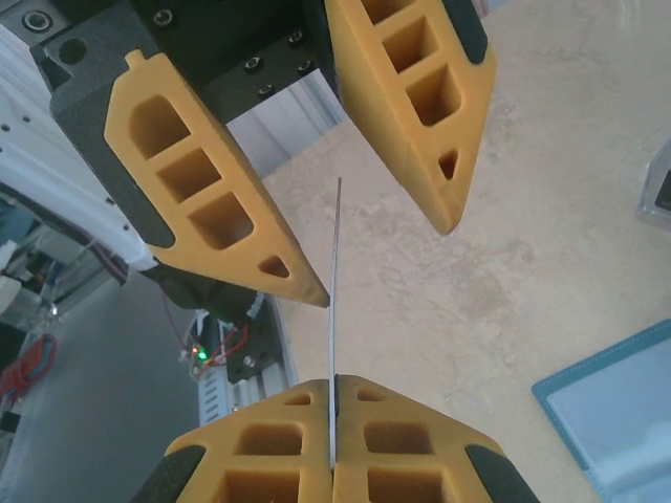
Where along the depth axis is the spot at pixel (x=276, y=162), counting from the camera? Measure in centimeters.
Answer: 76.0 centimetres
90 centimetres: is the spot at pixel (x=494, y=263) farther than that from the camera? Reply YES or NO.
Answer: NO
quick q: the spot at pixel (x=406, y=257) farther from cam than the spot at pixel (x=426, y=71)? Reply YES or NO.
Answer: YES
Which object, the spot at pixel (x=430, y=28) or the spot at pixel (x=86, y=179), has more distance to the camera?
Answer: the spot at pixel (x=86, y=179)
Let me check the distance from the spot at pixel (x=426, y=71) to the spot at pixel (x=276, y=162). Measure in centimeters.
Answer: 69.5 centimetres
What's the depth to the spot at pixel (x=109, y=234)? Measure in centimeters.
Answer: 37.9 centimetres
